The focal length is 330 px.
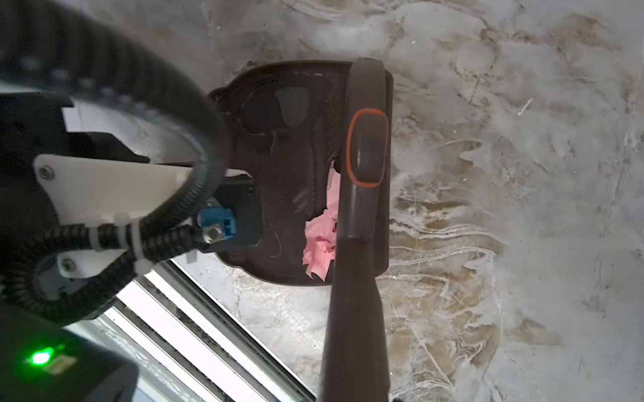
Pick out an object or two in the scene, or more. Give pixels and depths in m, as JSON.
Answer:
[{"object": "brown brush", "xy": [360, 221], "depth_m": 0.150}]

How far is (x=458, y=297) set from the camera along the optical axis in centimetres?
30.2

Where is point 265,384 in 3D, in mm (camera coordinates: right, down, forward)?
(-53, 165, 312)

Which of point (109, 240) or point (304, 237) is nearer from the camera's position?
point (109, 240)

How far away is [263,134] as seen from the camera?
0.274 m

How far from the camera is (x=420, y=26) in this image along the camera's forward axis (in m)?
0.278

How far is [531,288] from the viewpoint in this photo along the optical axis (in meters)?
0.301

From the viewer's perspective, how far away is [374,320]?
0.108m

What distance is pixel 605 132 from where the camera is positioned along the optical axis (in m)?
0.286

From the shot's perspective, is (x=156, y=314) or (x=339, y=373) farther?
(x=156, y=314)

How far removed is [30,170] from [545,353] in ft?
1.350

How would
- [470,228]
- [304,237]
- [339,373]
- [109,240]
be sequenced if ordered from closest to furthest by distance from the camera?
1. [339,373]
2. [109,240]
3. [304,237]
4. [470,228]

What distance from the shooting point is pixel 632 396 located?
314mm

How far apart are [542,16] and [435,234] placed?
19.2 cm

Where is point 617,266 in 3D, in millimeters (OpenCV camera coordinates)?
(290, 60, 299)

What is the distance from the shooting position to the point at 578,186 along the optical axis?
11.46 inches

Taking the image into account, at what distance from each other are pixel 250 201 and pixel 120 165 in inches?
2.27

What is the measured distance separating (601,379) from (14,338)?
0.453 meters
